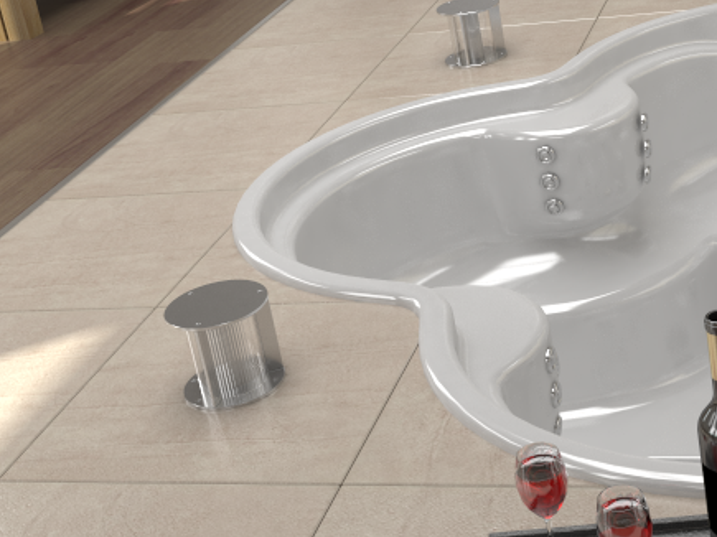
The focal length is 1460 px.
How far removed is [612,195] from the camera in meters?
3.09

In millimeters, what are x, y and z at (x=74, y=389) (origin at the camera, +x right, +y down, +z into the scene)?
(-424, 179, 2246)

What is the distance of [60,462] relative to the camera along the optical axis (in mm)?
2055

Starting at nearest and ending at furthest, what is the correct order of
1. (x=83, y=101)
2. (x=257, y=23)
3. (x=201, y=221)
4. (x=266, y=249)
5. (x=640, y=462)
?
(x=640, y=462) → (x=266, y=249) → (x=201, y=221) → (x=83, y=101) → (x=257, y=23)

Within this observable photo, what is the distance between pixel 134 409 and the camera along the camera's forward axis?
84.8 inches

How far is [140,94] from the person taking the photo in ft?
12.0

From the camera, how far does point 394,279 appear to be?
314 centimetres

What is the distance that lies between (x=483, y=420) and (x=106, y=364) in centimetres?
68

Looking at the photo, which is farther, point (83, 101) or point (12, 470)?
point (83, 101)

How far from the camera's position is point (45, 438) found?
2.12m

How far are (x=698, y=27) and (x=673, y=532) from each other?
2.01 meters

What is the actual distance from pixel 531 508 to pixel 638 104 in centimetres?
174

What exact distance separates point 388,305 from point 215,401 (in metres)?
0.35

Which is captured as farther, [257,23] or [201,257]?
[257,23]

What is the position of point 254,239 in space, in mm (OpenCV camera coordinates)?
(-182, -52, 2598)

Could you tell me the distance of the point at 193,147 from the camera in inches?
126

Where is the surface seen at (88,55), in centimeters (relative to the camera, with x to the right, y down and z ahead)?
(-76, -60, 413)

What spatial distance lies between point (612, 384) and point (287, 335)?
1.07 m

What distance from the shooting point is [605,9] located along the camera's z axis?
3612mm

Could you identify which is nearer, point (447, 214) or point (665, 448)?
point (665, 448)

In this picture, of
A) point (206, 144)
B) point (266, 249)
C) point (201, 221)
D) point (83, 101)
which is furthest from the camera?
point (83, 101)

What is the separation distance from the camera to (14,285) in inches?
105

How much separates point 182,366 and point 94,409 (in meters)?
0.15
